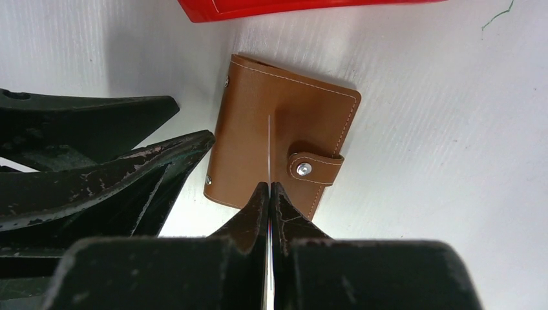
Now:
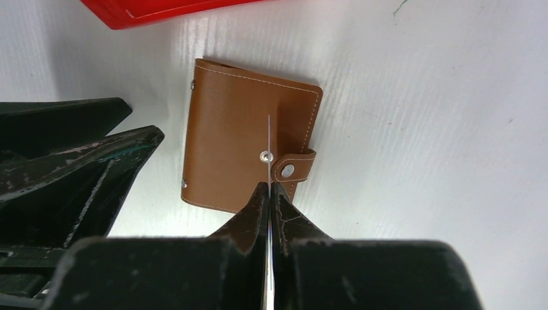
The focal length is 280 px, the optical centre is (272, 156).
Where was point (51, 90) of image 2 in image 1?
[108, 76]
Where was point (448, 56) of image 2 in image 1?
[532, 77]
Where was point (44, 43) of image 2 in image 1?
[108, 29]
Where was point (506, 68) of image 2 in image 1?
out of view
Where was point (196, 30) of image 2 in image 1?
[268, 28]
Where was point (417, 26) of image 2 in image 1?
[504, 43]
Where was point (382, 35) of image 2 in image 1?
[465, 49]
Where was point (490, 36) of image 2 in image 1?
out of view
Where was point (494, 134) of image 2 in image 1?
out of view
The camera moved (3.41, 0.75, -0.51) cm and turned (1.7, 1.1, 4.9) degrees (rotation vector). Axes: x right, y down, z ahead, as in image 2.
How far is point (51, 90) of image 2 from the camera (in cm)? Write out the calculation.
Match in image 1: (108, 76)
Lens distortion: small
Corrected for the turn = (108, 76) rotated by (-1.7, -1.1, -4.9) degrees = (96, 99)
Disparity in x = 96 - 51 = 45 px
Pixels from centre = 96 - 272 = -176 px
Depth = (focal length * move right - pixels from centre * move ahead) / disparity = (280 * 3.41 - (-176) * (-0.51)) / 45 = (954.8 - 89.76) / 45 = 865.04 / 45 = 19.2 cm
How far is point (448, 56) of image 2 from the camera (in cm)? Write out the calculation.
Match in image 1: (532, 77)
Lens distortion: small
Corrected for the turn = (532, 77) rotated by (-1.7, -1.1, -4.9) degrees = (513, 66)
Disparity in x = 513 - 448 = 65 px
Pixels from centre = 513 - 272 = 241 px
Depth = (focal length * move right - pixels from centre * move ahead) / disparity = (280 * 3.41 - 241 * (-0.51)) / 65 = (954.8 - (-122.91)) / 65 = 1077.71 / 65 = 16.6 cm
